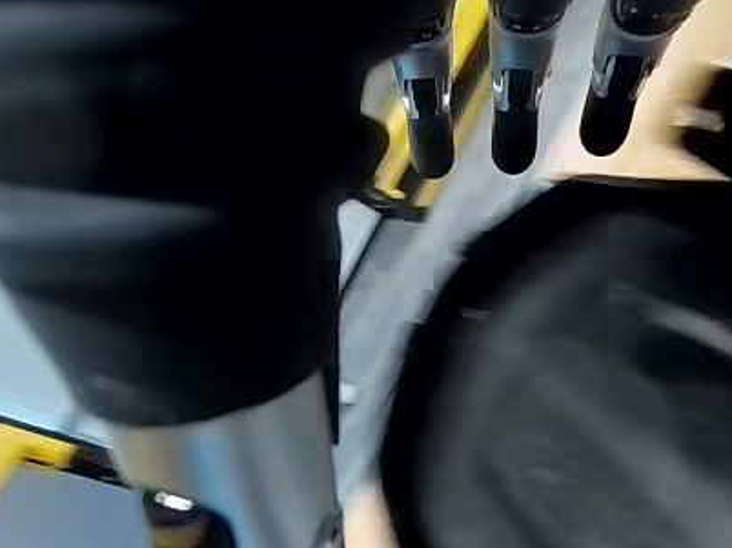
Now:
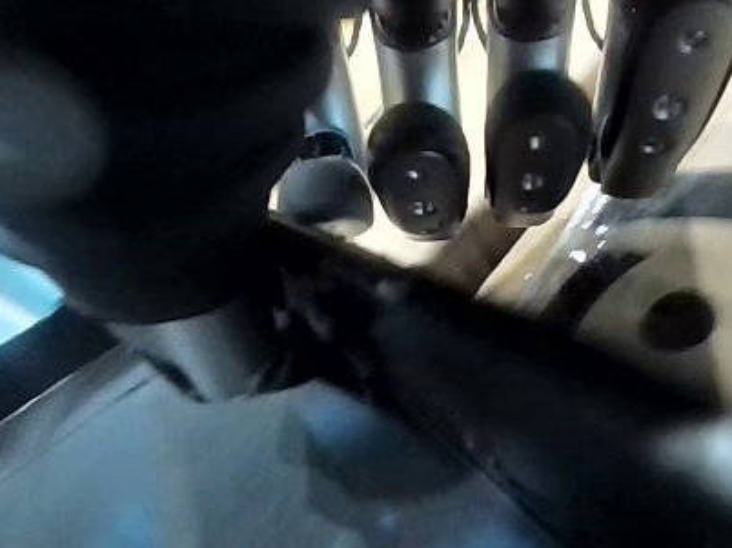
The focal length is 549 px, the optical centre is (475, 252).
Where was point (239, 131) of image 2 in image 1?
on the gripper
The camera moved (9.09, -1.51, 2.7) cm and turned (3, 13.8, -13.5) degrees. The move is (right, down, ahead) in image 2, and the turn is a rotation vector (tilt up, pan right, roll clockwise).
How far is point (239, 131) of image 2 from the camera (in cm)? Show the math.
In image 1: it moves with the camera, so can't triangulate
Estimated depth ≈ 4.8 cm
